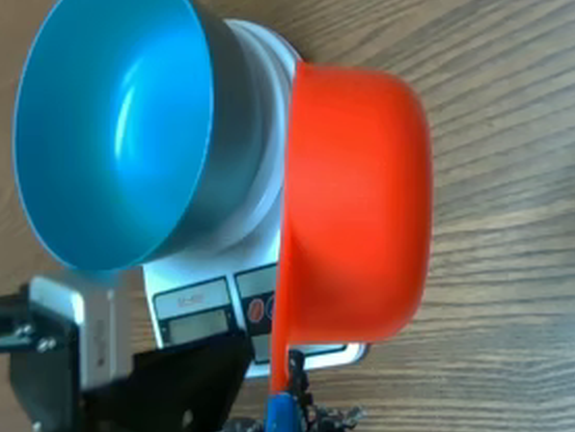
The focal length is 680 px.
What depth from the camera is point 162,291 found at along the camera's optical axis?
0.44m

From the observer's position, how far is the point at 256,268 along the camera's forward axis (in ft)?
1.30

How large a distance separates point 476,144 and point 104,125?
9.30 inches

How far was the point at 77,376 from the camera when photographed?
26.4 cm

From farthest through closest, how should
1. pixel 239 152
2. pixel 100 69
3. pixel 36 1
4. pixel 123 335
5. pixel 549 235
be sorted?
pixel 36 1 > pixel 100 69 > pixel 239 152 > pixel 549 235 > pixel 123 335

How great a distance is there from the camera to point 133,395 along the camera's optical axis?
0.29 m

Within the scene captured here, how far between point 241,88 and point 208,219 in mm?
69

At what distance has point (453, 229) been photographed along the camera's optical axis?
34.5 cm

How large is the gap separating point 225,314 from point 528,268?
0.594 ft

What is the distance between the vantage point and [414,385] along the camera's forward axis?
0.35 m

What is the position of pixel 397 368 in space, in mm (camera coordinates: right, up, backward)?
(59, -82, -362)

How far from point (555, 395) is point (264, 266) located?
0.557 ft

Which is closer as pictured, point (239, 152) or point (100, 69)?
point (239, 152)

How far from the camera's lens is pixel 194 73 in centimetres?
40.7

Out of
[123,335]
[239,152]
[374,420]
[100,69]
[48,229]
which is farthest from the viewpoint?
[100,69]

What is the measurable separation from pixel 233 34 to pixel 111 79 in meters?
0.11

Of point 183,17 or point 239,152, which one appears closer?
point 239,152

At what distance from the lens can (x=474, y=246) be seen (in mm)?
339

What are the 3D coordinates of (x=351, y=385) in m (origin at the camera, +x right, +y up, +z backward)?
(0.036, -0.095, -0.378)

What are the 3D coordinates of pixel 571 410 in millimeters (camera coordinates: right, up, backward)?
(131, -89, -307)

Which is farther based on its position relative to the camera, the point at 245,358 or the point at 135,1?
the point at 135,1

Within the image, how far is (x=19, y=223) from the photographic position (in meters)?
0.59

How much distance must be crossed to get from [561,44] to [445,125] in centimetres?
6.8
